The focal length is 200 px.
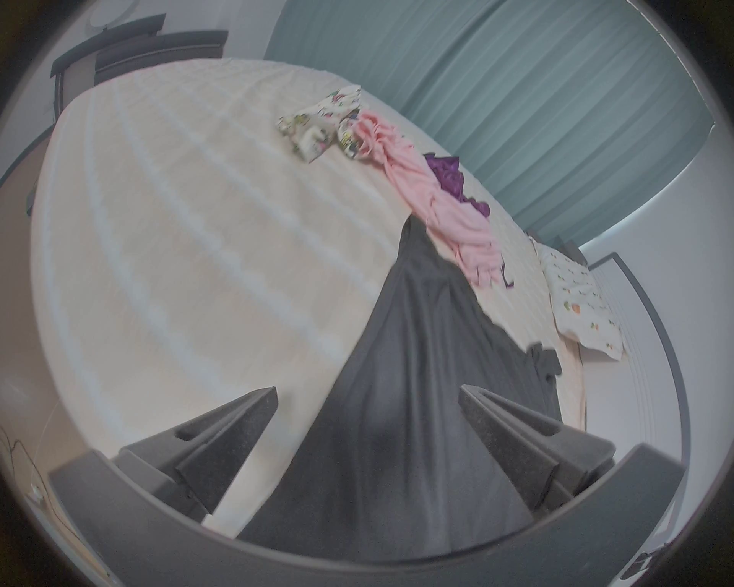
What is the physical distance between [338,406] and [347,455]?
0.126ft

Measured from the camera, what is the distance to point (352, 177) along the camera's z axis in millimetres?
290

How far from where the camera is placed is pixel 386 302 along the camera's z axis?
0.668 feet

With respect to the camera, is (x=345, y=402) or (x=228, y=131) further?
(x=228, y=131)

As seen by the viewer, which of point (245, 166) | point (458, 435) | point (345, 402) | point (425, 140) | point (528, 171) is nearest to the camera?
point (345, 402)

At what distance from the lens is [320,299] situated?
0.577ft

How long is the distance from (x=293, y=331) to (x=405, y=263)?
0.149 meters

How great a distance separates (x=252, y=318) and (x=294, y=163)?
0.230 meters

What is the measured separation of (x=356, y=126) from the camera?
0.941ft

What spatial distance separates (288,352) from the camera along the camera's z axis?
144mm

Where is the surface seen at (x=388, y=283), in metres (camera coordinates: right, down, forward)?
(0.024, -0.011, 0.215)

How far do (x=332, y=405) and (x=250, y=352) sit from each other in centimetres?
7.2

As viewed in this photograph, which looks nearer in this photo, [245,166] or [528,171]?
[245,166]

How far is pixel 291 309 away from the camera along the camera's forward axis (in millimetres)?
159

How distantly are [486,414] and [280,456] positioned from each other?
0.434 feet

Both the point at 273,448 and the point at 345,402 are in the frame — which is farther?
the point at 345,402

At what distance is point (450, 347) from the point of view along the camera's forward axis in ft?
0.720

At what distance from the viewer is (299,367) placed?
0.468 ft

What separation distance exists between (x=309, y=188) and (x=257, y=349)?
0.202 m

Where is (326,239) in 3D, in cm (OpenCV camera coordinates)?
(-4.3, -5.9, 20.8)

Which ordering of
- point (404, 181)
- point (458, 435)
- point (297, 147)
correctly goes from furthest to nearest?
point (404, 181) → point (297, 147) → point (458, 435)

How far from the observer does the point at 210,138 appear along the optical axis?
0.187 metres

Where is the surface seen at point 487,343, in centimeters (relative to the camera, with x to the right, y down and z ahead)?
(17.6, 7.3, 25.7)
